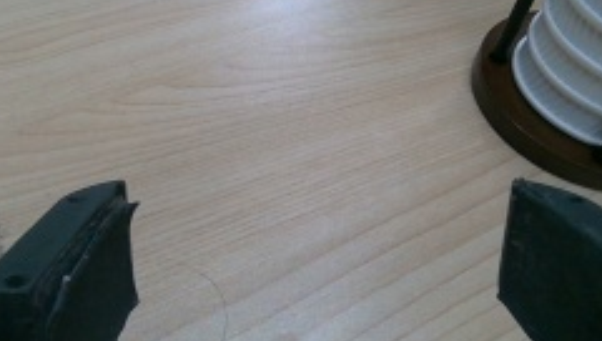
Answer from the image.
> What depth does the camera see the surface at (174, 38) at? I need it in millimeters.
The depth is 256mm.
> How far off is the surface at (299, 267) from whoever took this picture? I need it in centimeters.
Roughly 19.3cm.
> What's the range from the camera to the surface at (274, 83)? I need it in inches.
The depth is 9.7in.
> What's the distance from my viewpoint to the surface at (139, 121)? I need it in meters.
Estimated at 0.223m.
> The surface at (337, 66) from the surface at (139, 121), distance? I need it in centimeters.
Estimated: 9.6cm.
